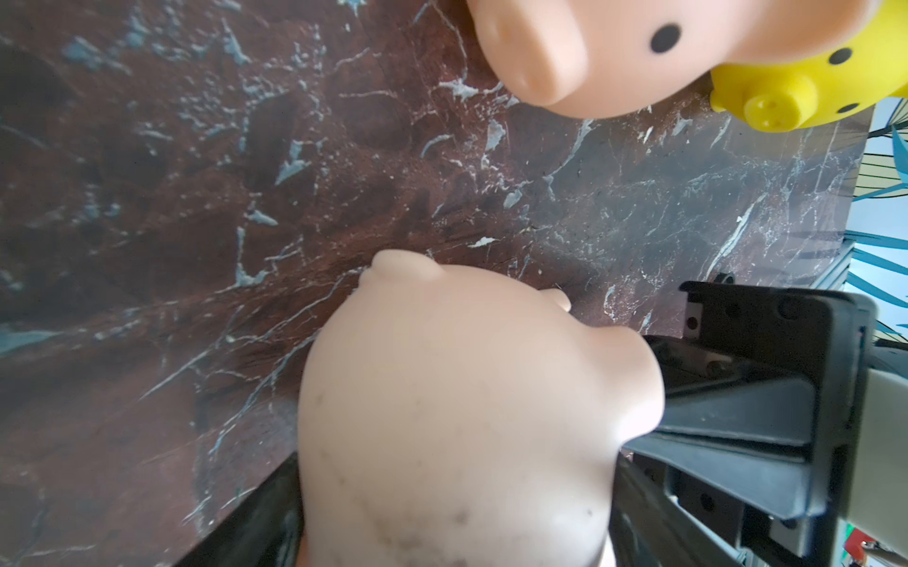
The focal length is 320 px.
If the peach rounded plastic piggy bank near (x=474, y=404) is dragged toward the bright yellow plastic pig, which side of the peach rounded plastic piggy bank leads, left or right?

right

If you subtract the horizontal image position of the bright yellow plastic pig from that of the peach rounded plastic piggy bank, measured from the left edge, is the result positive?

no

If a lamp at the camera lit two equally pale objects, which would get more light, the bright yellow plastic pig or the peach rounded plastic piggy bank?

the peach rounded plastic piggy bank

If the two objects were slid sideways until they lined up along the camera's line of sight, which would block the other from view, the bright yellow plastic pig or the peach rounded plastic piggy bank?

the peach rounded plastic piggy bank

